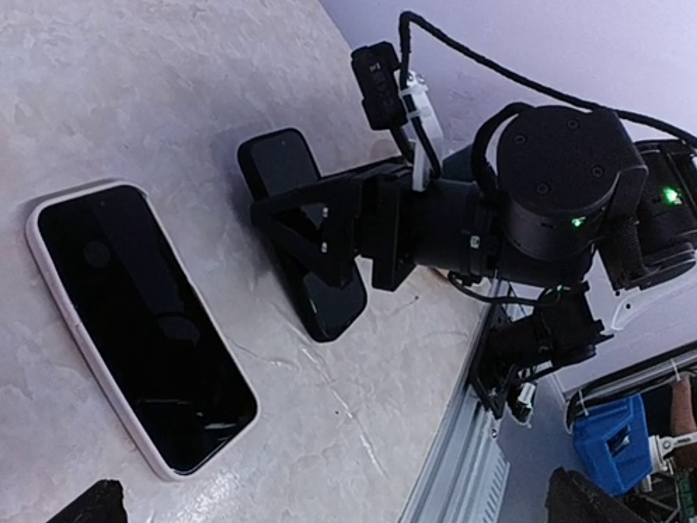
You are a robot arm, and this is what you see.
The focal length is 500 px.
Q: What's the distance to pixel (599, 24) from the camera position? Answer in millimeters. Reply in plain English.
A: In this image, the depth of pixel (599, 24) is roughly 593 mm.
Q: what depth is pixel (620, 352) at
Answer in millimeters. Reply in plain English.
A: The distance between the lens and pixel (620, 352) is 751 mm.
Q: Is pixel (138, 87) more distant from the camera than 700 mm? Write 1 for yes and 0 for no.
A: 0
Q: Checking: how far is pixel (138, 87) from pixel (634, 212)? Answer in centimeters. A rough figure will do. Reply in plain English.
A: Pixel (138, 87) and pixel (634, 212) are 31 cm apart.
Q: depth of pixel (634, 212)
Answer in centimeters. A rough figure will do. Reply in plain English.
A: The z-distance from the camera to pixel (634, 212) is 22 cm.
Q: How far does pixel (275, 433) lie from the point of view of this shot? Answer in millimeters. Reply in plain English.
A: Pixel (275, 433) appears at a camera distance of 279 mm.
